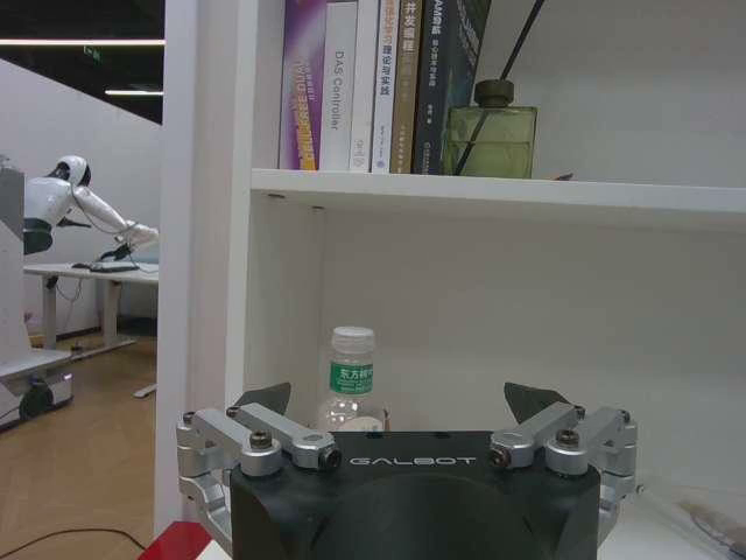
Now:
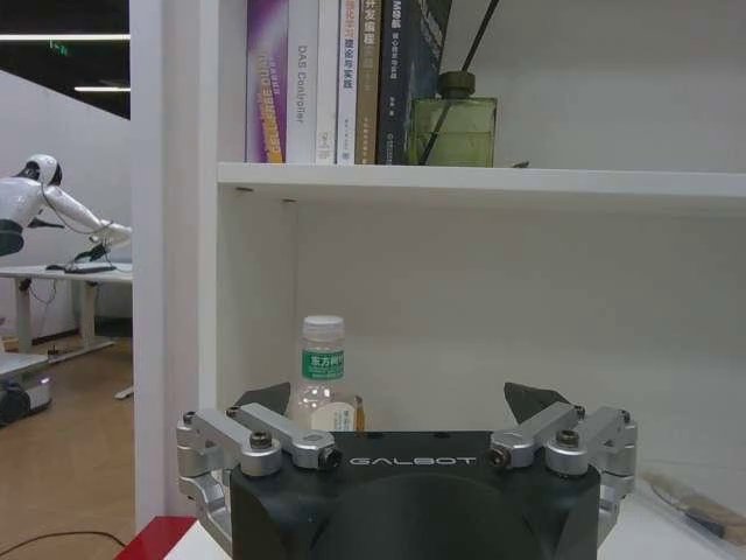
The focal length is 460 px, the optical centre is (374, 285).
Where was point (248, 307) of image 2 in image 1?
[276, 315]
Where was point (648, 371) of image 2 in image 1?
[686, 393]
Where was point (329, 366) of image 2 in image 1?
[358, 379]
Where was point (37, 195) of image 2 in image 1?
[67, 195]
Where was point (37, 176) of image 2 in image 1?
[68, 177]
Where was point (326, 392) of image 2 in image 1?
[354, 406]
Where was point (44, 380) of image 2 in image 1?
[67, 376]
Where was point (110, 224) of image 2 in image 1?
[135, 225]
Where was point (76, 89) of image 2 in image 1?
[107, 92]
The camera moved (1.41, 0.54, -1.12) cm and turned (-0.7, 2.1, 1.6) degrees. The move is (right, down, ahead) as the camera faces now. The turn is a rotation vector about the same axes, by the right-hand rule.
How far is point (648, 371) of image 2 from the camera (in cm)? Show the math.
Match in image 1: (686, 393)
Lens distortion: small
Corrected for the turn = (686, 393) rotated by (0.7, -2.1, -1.6) degrees = (664, 376)
Parallax in x = 664 - 648 = 16 px
Pixels from centre = 664 - 374 = 290 px
Depth = (focal length * move right - pixels from centre * move ahead) / parallax = (460 * 1.41 - 290 * (-1.12)) / 16 = (648.6 - (-324.8)) / 16 = 973.4 / 16 = 60.8 cm
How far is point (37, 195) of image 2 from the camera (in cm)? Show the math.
Match in image 1: (67, 195)
Lens distortion: small
Corrected for the turn = (67, 195) rotated by (0.7, -2.1, -1.6) degrees = (39, 196)
Parallax in x = 39 - 37 = 2 px, too small to triangulate
Depth ~ 244.2 cm
